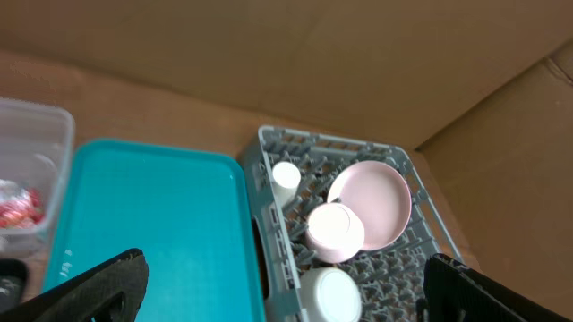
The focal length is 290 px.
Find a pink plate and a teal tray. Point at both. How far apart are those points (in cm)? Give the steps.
Pink plate: at (371, 189), depth ~ 62.5 cm
Teal tray: at (156, 198), depth ~ 51.6 cm
Difference in the image plane ~ 41.3 cm
Depth difference = 62.5 - 51.6 = 10.9 cm
Total distance = sqrt(difference in the image plane**2 + depth difference**2) = sqrt(41.3**2 + 10.9**2) = 42.7 cm
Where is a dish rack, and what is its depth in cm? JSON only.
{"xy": [385, 269], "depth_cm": 65.4}
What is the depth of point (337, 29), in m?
0.608
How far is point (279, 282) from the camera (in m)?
0.476
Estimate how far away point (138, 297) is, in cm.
9.1
